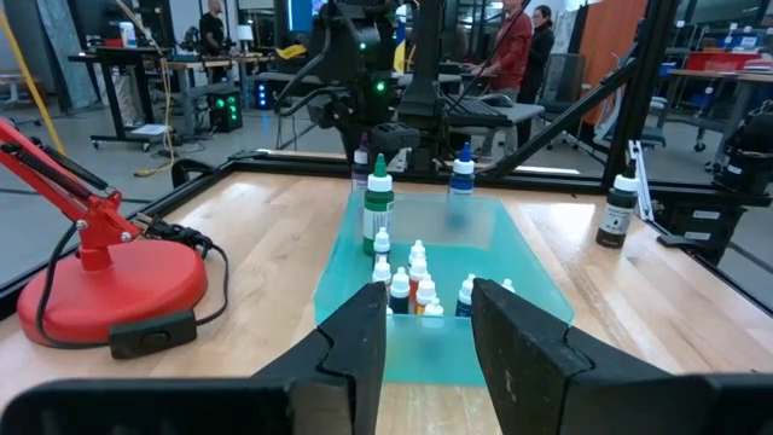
If the gripper were to line up with the red-based desk lamp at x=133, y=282, would it shift left or right?
1: right 2: left
Answer: 2
How far forward of the tool tip is the white cap at x=401, y=285, along the tool axis?
1: 0.141m 2: 0.219m 3: 0.340m 4: 0.528m
Answer: 2
Is the green cap at x=379, y=173 still farther away than 0.4m along the line the tool tip is pointing?
1: No 2: Yes
Answer: 1
